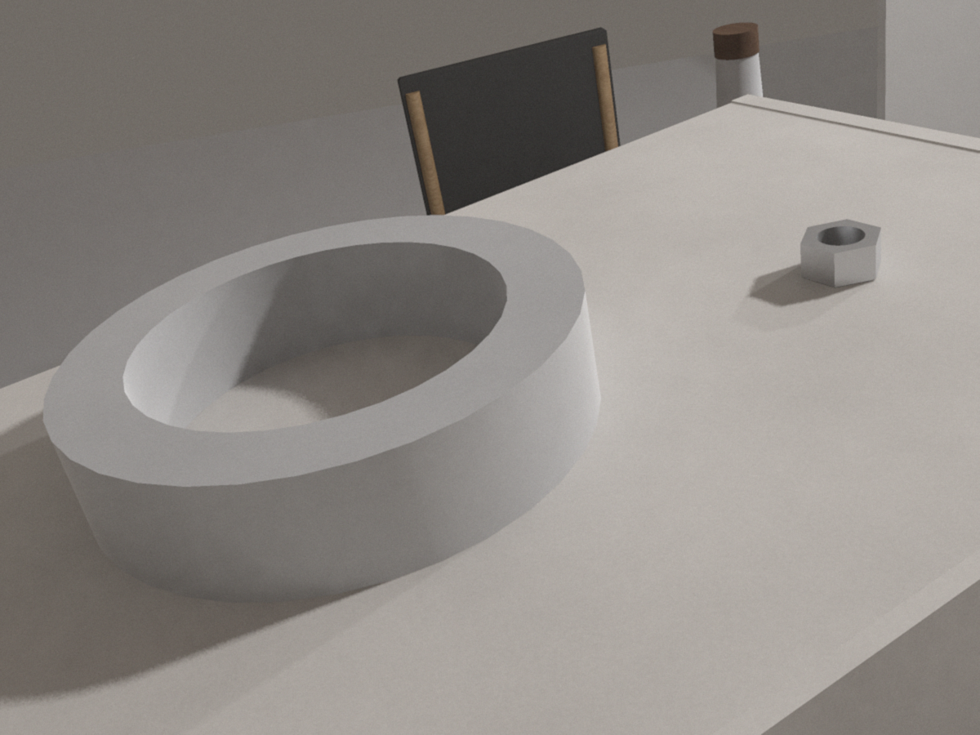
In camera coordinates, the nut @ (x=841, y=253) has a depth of 23 cm.
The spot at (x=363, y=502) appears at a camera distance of 17 cm.
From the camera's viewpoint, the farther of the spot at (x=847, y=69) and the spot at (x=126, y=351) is the spot at (x=847, y=69).
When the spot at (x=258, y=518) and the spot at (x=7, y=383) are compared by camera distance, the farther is the spot at (x=7, y=383).
